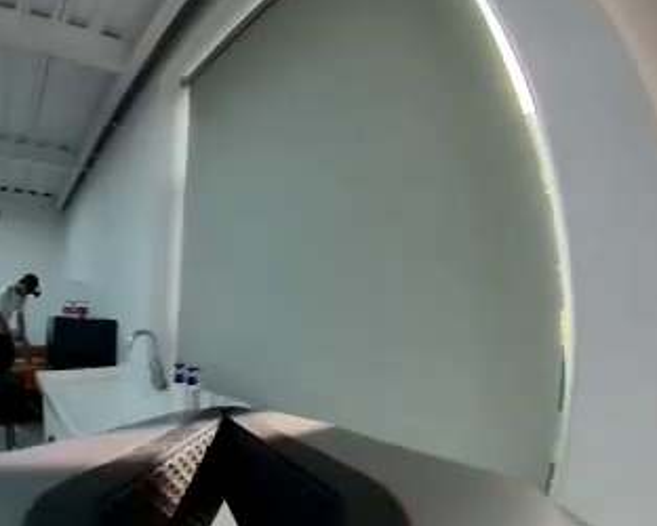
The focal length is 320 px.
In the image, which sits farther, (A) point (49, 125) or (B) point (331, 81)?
(A) point (49, 125)

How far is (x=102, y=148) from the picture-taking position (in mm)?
2451

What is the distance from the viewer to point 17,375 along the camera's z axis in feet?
4.457

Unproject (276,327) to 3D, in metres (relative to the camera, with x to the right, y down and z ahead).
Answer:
(-0.173, 0.224, 1.088)

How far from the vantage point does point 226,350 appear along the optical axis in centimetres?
124.1

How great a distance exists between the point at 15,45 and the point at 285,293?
2074 mm

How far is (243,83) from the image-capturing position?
132.3 centimetres

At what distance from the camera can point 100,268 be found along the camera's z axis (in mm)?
2030

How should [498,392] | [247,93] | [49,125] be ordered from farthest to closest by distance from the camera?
[49,125]
[247,93]
[498,392]

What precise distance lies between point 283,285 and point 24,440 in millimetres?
2508

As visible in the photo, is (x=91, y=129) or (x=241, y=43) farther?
(x=91, y=129)

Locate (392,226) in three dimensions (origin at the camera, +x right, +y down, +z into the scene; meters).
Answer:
(0.172, -0.097, 0.871)

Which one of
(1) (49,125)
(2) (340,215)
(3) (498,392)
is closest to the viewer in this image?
(3) (498,392)

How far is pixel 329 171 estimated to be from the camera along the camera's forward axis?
1.006m

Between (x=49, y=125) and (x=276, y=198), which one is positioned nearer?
(x=276, y=198)

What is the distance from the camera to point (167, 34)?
1.577 meters

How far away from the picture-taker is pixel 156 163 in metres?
1.526

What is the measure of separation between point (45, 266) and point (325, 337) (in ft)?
14.468

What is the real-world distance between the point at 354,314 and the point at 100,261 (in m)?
2.158

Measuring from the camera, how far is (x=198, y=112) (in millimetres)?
1551

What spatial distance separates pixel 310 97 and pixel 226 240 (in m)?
0.669

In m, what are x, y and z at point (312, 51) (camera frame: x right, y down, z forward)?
(-0.020, -0.784, 1.069)

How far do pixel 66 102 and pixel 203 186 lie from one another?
189.4 centimetres
